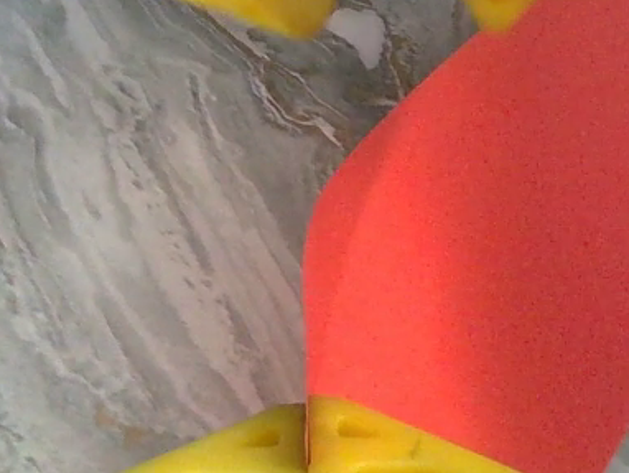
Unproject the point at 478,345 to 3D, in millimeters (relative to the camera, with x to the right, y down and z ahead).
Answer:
(40, 26, 161)

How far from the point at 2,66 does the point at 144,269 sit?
65 millimetres

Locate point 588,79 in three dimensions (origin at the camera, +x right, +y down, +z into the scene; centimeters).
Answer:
(8.4, -4.8, 19.4)

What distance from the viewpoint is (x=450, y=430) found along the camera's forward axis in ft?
0.499

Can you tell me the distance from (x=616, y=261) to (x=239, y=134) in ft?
0.355

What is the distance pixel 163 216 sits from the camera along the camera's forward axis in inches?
6.18

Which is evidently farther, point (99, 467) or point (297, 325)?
point (297, 325)

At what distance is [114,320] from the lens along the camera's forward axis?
146 millimetres

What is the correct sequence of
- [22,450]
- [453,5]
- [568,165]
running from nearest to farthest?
[22,450] < [568,165] < [453,5]

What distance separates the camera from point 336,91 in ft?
0.598

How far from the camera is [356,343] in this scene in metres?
0.156

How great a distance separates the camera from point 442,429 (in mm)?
152

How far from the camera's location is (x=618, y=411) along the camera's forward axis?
16.7 cm

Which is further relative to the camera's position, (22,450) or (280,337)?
(280,337)

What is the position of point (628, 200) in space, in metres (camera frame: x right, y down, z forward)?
(0.090, -0.011, 0.184)

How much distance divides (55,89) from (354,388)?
10.5cm

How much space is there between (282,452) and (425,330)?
88 millimetres

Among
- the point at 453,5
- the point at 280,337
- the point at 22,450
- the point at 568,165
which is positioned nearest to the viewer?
the point at 22,450

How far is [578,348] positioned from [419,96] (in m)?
0.079

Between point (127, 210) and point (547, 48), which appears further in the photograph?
point (547, 48)

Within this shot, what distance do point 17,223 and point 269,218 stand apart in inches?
2.35

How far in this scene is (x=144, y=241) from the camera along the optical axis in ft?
0.504

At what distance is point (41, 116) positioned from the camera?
0.518 feet
